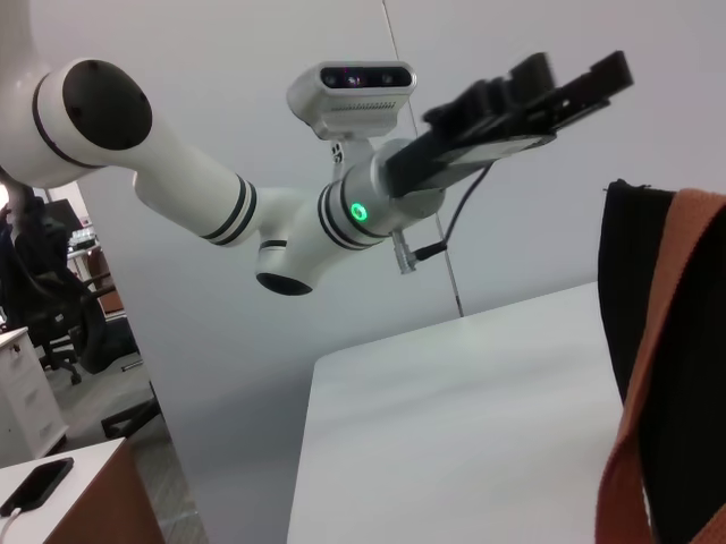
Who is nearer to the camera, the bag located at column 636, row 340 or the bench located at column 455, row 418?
The bag

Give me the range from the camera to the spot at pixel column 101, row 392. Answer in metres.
3.82 m

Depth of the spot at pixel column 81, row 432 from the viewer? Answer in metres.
3.25 m

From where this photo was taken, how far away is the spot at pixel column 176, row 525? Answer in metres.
2.18 m

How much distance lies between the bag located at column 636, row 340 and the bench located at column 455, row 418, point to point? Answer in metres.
0.32 m

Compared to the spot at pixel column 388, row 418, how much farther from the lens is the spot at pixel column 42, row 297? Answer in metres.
2.24 m

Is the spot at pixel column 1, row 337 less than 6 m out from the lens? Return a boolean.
True

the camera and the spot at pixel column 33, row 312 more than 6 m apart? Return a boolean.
False

